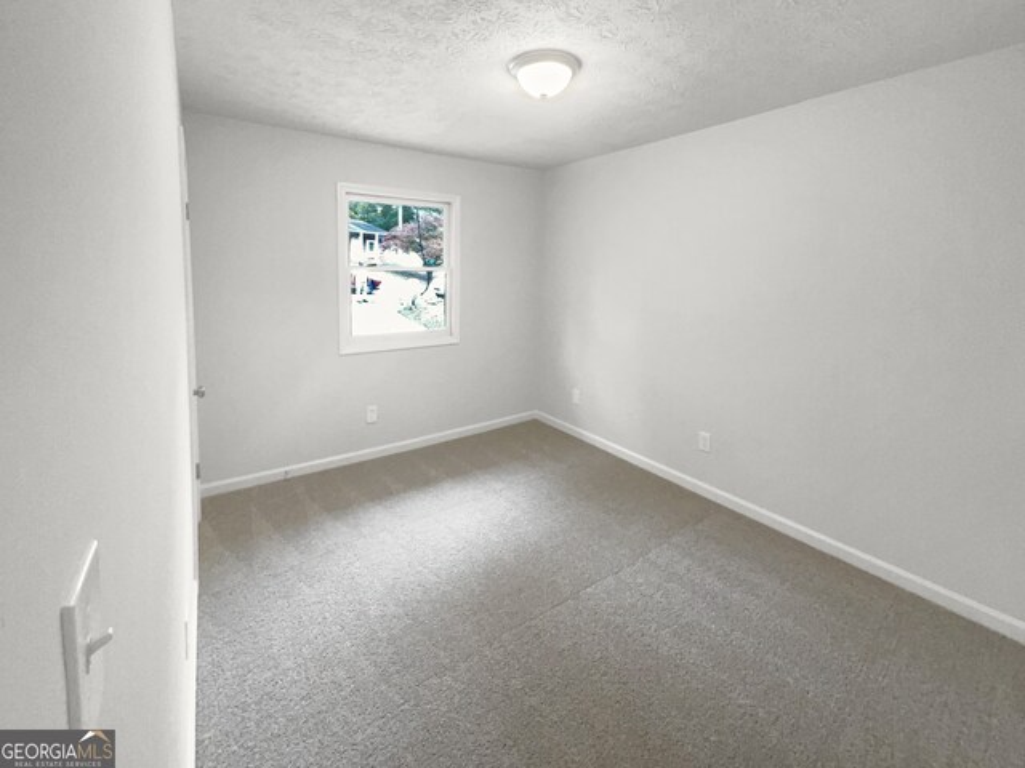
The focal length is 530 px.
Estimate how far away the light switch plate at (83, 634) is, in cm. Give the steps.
Opposite edges: (88, 548), (98, 724)
True size ≈ 12.5 cm
Size in the image = √((98 - 88)² + (724 - 548)²) = 176 px
Depth = focal length · true size / size in the image = 530 · 12.5 / 176 = 37.6 cm
